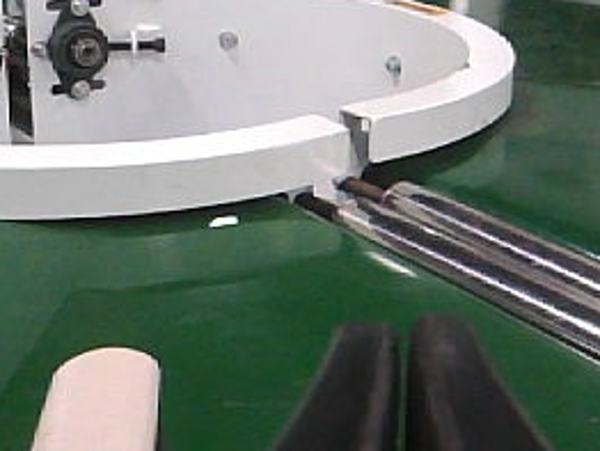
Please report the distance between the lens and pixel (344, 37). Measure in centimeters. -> Around 114.5 cm.
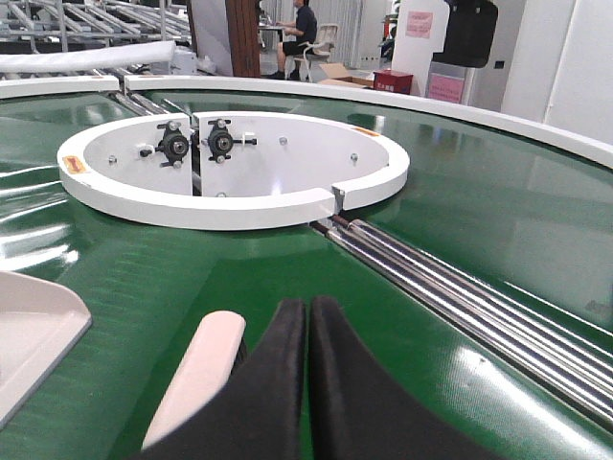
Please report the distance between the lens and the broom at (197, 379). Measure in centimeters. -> Around 33.2 cm.
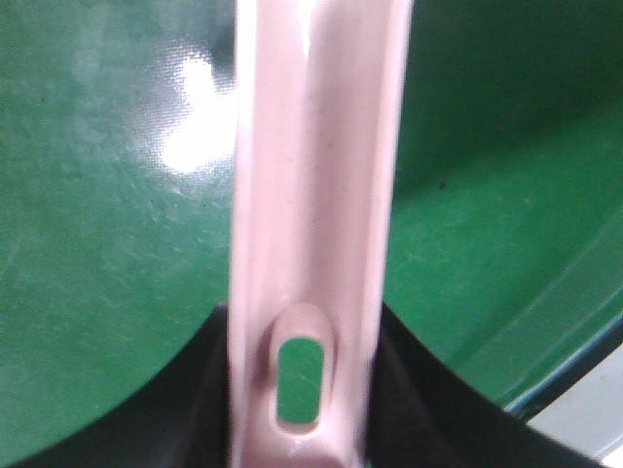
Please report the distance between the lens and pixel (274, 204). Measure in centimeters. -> Around 11.1 cm.
